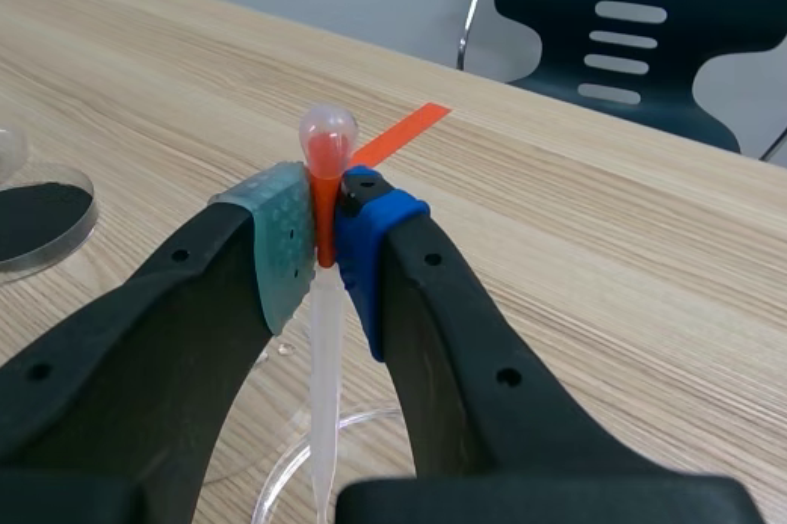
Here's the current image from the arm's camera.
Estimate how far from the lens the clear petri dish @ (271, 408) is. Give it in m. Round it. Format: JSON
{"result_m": 0.23}
